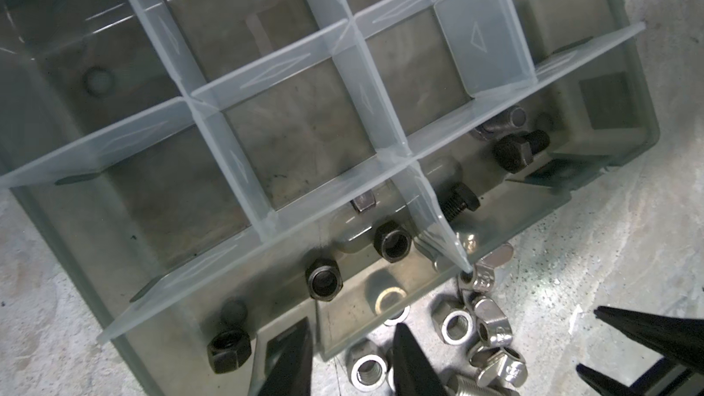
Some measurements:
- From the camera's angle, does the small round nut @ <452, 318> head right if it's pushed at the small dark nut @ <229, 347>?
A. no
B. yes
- A. no
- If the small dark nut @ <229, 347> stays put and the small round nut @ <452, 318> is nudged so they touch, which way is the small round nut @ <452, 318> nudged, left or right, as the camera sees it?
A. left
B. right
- A. left
